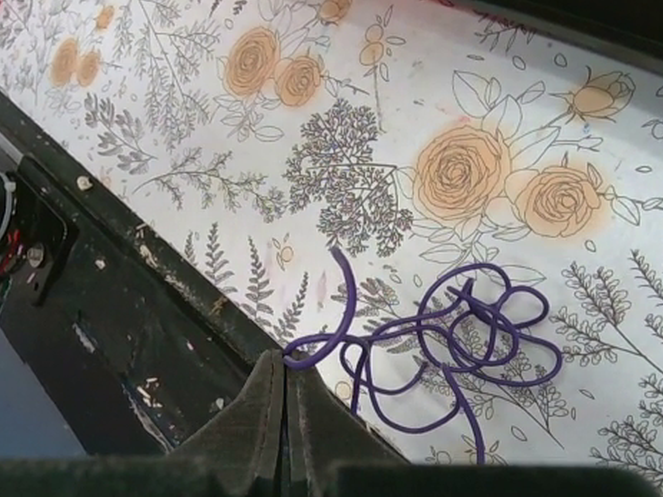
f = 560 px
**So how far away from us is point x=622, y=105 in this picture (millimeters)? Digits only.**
205

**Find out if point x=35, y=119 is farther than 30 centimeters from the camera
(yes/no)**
yes

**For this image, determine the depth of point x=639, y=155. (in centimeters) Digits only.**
19.9

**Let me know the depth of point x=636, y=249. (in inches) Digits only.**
7.6

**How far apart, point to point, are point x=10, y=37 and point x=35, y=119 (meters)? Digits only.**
0.119

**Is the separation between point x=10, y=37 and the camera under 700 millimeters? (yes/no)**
yes

